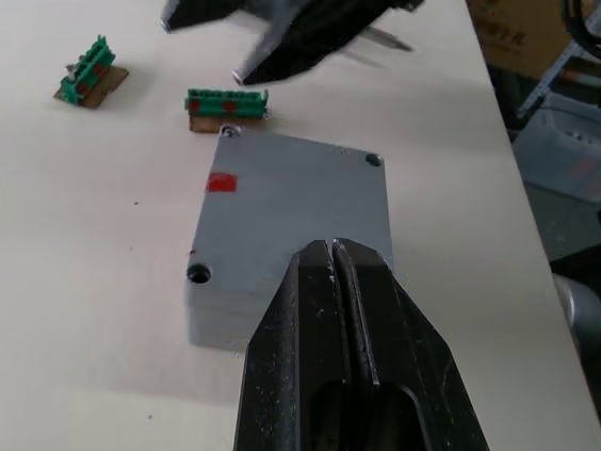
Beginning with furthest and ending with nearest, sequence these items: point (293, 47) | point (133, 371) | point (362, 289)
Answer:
point (133, 371)
point (293, 47)
point (362, 289)

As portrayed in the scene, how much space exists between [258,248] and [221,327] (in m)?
0.036

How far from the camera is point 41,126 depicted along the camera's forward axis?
22.9 cm

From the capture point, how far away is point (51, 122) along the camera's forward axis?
0.232m

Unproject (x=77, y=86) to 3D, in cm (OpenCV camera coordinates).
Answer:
(-12.5, -7.8, 23.0)

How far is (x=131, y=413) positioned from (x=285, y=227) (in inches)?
3.62

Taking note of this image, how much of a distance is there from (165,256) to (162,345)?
4.3 cm

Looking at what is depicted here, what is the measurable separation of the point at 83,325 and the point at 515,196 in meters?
0.256

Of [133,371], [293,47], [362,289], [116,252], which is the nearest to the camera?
[362,289]

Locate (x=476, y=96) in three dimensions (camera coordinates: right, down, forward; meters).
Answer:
(0.137, -0.100, 0.327)

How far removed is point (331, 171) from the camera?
0.571 ft

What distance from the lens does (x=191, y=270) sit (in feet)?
0.453

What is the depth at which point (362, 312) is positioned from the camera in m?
0.066

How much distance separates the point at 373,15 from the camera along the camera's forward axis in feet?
0.481

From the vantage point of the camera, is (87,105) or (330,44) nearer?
(330,44)

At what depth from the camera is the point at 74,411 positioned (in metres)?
0.155

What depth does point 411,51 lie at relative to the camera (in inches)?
13.67

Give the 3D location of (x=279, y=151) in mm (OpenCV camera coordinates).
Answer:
(-9, -31, 174)

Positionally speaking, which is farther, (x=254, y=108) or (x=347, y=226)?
(x=254, y=108)

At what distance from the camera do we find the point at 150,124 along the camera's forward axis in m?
0.246

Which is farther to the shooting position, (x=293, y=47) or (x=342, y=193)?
(x=342, y=193)

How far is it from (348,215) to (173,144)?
0.128 metres

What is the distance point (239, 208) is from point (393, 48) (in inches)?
10.06
